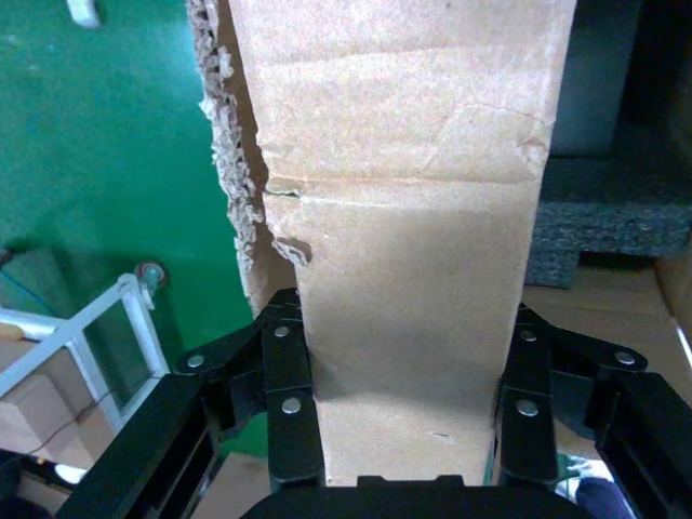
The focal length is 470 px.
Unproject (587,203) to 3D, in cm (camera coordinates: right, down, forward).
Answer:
(17.1, -3.9, 33.2)

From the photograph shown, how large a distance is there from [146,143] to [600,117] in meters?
1.212

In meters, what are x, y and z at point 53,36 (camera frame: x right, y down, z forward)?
(-0.759, -0.580, 1.219)

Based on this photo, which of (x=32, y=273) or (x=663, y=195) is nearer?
(x=663, y=195)

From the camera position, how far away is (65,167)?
1.448 metres

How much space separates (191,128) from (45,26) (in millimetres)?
452

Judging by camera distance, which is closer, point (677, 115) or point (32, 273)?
point (677, 115)

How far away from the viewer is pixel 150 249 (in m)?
1.515

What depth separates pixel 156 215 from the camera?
1429 millimetres

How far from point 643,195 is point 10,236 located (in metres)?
1.990

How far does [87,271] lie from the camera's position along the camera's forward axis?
1.683 metres

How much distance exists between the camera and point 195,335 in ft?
5.467

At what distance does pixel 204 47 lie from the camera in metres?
0.216

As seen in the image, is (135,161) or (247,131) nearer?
(247,131)

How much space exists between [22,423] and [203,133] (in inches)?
31.61

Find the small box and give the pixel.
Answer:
(408, 215)

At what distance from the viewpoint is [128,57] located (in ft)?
3.883

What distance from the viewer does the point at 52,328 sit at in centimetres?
117.0
